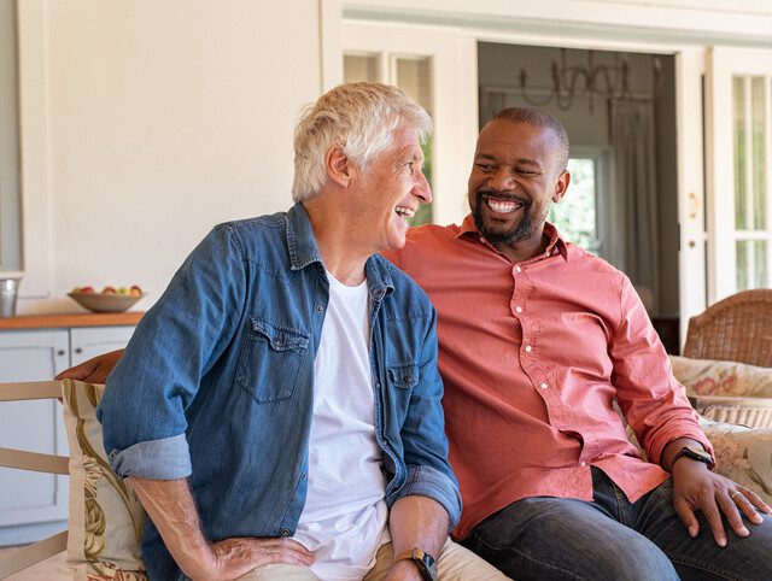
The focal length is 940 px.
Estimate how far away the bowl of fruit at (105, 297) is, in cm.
379.5
